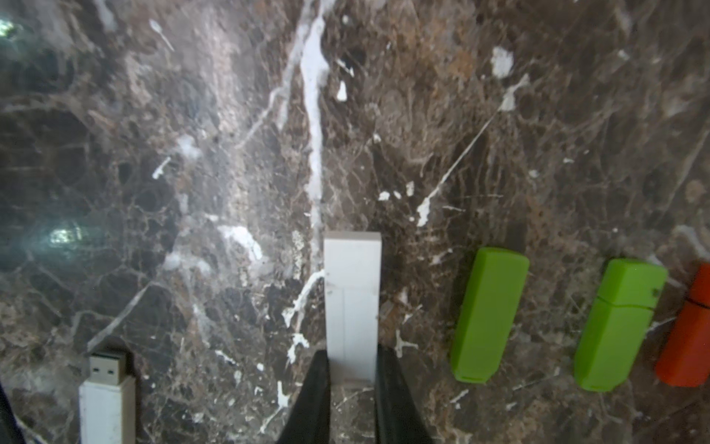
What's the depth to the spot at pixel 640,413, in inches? 5.1 inches.
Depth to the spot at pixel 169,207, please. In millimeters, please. 98 millimeters.
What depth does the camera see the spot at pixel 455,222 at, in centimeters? 10.2 centimeters.
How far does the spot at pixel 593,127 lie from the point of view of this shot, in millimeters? 95 millimeters.
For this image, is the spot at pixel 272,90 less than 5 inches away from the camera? Yes.
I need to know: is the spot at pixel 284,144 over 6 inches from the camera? No.
